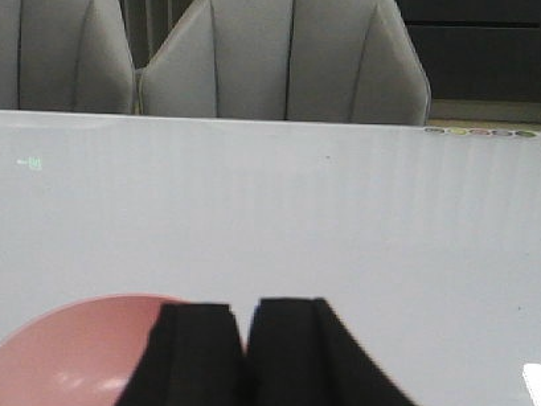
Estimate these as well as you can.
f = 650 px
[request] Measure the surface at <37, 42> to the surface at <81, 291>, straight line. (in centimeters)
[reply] Approximately 82 cm.
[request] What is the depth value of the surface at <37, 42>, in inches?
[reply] 46 in, roughly.
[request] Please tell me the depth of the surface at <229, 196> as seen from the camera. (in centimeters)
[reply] Maybe 66 cm.
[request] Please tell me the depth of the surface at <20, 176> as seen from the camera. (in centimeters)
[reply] The camera is 69 cm from the surface at <20, 176>.
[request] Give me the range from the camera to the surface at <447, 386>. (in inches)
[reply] 16 in from the camera.
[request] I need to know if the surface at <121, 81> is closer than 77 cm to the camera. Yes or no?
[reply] No.
